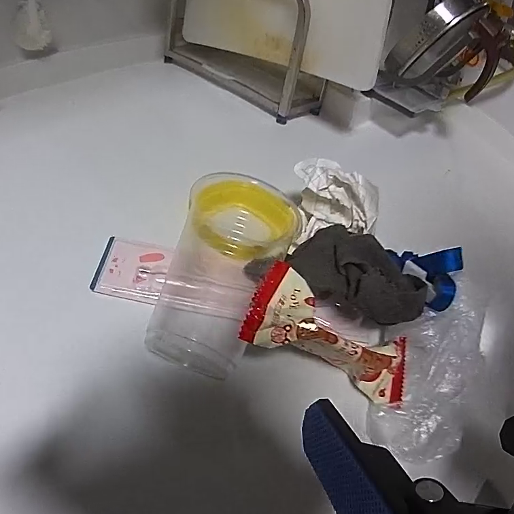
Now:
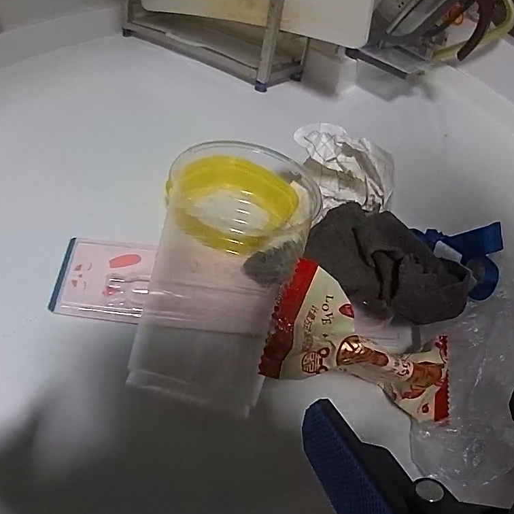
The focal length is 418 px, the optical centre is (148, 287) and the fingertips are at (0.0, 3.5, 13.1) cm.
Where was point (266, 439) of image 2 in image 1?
[256, 420]
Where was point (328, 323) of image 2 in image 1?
[294, 308]
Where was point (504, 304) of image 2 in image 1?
[459, 315]
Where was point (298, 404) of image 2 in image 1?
[282, 387]
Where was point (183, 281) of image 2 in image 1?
[194, 276]
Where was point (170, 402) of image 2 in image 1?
[176, 365]
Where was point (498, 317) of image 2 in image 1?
[452, 325]
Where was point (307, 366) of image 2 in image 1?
[275, 337]
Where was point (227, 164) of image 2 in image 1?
[240, 188]
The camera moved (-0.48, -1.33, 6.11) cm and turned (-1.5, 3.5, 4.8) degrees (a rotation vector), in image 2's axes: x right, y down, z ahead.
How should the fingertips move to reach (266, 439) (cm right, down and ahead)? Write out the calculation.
Same point in image 1: (256, 420)
Lens distortion: too large to triangulate
Depth by eye ≈ 16.5 cm
Right of the camera ≈ 5.0 cm
Down from the camera ≈ 6.5 cm
From the fingertips = (right, down, depth) - fingertips = (5.0, 6.5, 16.5) - (0.0, 3.5, 13.1) = (5.0, 3.0, 3.4) cm
Would the fingertips close on that exact spot? no
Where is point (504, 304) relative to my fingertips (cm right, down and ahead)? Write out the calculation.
Same point in image 1: (459, 315)
Lens distortion: too large to triangulate
Depth by eye ≈ 16.6 cm
Right of the camera ≈ 19.4 cm
Down from the camera ≈ 0.9 cm
From the fingertips = (right, down, depth) - fingertips = (19.4, 0.9, 16.6) - (0.0, 3.5, 13.1) = (19.4, -2.6, 3.5) cm
Would the fingertips close on that exact spot? no
